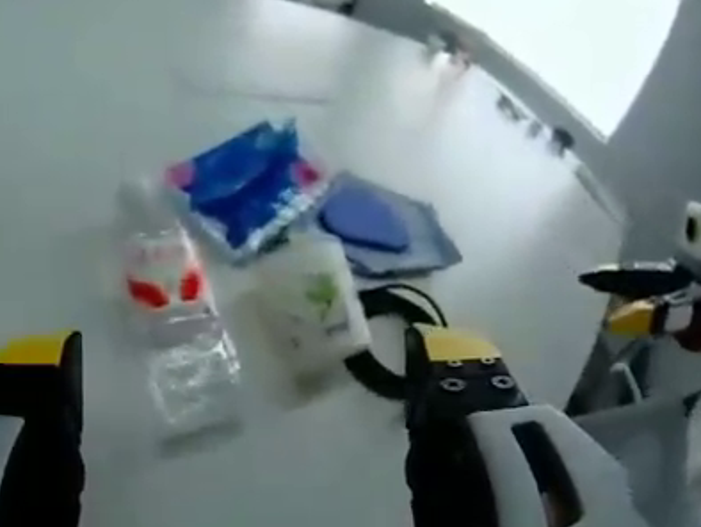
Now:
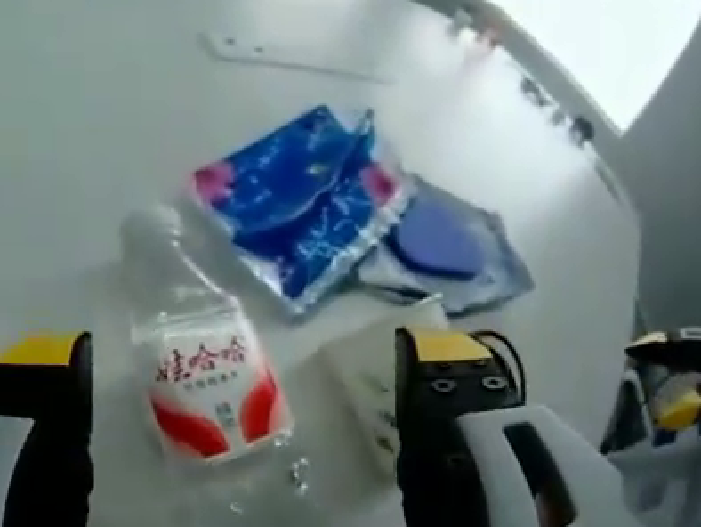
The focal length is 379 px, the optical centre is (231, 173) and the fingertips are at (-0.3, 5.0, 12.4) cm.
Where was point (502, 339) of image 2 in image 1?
[424, 295]
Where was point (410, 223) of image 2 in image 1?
[338, 205]
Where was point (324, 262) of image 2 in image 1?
[259, 226]
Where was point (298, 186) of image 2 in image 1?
[237, 173]
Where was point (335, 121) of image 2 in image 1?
[272, 130]
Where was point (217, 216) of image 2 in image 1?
[180, 192]
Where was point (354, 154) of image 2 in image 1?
[279, 150]
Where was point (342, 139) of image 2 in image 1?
[274, 141]
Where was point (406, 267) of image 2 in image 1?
[333, 237]
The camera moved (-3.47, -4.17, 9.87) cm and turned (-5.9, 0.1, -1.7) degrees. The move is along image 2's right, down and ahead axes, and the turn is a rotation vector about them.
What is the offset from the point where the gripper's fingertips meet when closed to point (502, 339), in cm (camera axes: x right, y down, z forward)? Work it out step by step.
In image 1: (424, 295)
Lens distortion: too large to triangulate
Depth ≈ 22.8 cm
Right of the camera ≈ 22.1 cm
Down from the camera ≈ 13.5 cm
From the fingertips = (right, down, depth) - fingertips = (22.1, 13.5, 22.8) - (-0.3, 5.0, 12.4) = (22.4, 8.5, 10.4) cm
Is that point where the fingertips would close? no
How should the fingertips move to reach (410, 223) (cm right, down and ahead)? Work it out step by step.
In image 1: (338, 205)
Lens distortion: too large to triangulate
Depth ≈ 27.6 cm
Right of the camera ≈ 14.2 cm
Down from the camera ≈ 3.9 cm
From the fingertips = (right, down, depth) - fingertips = (14.2, 3.9, 27.6) - (-0.3, 5.0, 12.4) = (14.5, -1.1, 15.2) cm
Is that point where the fingertips would close? no
